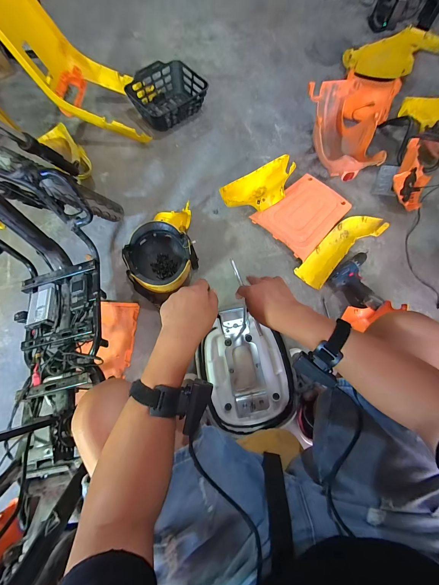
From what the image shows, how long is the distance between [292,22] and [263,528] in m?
2.151

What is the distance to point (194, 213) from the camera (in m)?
1.014

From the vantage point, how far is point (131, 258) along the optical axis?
0.831 metres

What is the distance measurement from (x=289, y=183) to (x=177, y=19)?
130.9 centimetres

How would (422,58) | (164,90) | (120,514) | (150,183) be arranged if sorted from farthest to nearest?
1. (422,58)
2. (164,90)
3. (150,183)
4. (120,514)

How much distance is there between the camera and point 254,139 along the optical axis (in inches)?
45.92

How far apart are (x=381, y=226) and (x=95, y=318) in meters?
1.044

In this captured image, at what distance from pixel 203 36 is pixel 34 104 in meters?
0.986

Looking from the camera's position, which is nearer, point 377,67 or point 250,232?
point 250,232

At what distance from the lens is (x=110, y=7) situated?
1.507 meters

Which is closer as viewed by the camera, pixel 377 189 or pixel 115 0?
pixel 377 189

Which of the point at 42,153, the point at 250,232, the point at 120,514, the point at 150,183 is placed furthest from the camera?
the point at 150,183

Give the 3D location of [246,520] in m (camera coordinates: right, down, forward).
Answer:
(0.040, 0.338, 0.370)

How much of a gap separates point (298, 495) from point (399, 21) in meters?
2.316

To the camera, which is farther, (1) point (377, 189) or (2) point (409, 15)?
(2) point (409, 15)

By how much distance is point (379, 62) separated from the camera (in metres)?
1.287

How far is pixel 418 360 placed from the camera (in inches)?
13.46

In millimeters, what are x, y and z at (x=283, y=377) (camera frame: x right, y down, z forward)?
(186, 250, 732)

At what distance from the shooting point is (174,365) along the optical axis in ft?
1.094

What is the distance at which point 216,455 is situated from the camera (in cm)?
42.8

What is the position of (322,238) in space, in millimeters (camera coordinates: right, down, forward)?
(395, -208, 961)

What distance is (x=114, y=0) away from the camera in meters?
1.537

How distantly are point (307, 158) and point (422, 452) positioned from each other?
1119mm
